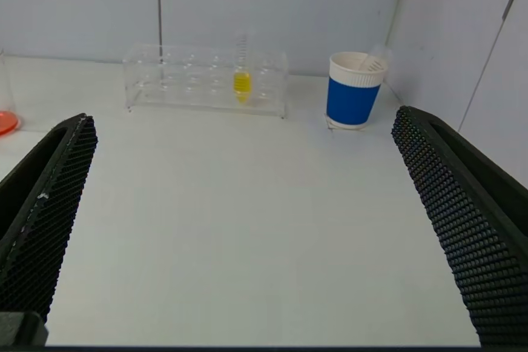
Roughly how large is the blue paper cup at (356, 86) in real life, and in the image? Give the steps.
True size ≈ 10.9 cm
Opposite edges: (354, 128), (359, 53)
Apparent size = √((359 - 354)² + (128 - 53)²) = 75 px
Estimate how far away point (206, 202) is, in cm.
41.3
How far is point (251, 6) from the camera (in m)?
0.677
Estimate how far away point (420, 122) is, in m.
0.112
